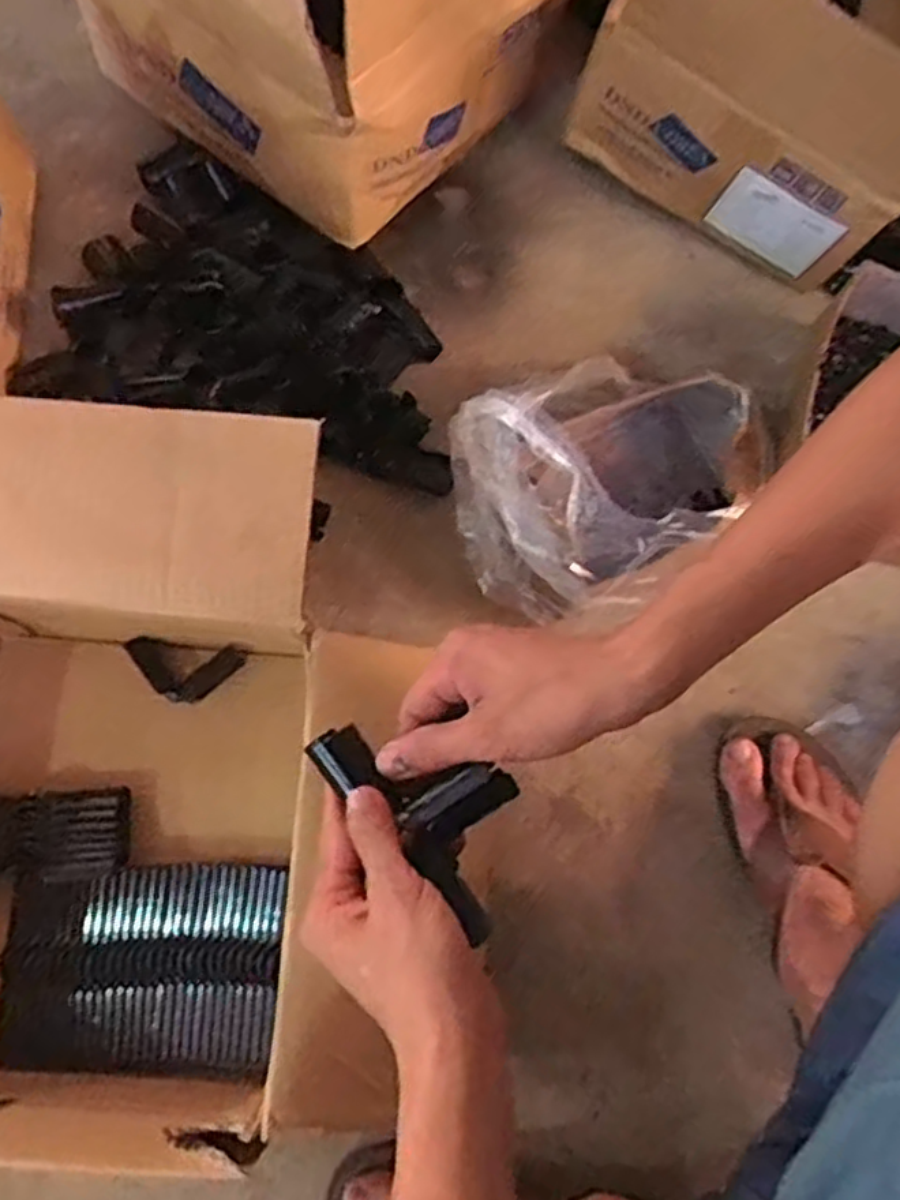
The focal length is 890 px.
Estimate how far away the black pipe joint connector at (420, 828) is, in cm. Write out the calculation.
Opposite edges: (311, 740), (489, 936)
True size ≈ 13.7 cm
Size in the image = √((489 − 311)² + (936 − 740)²) = 265 px
Distance = focal length × true size / size in the image = 890 × 13.7 / 265 = 46.0 cm
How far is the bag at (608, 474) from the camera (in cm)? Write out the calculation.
Opposite edges: (450, 468), (767, 468)
True size ≈ 24.4 cm
Size in the image = 767 − 450 = 317 px
Distance = focal length × true size / size in the image = 890 × 24.4 / 317 = 68.5 cm
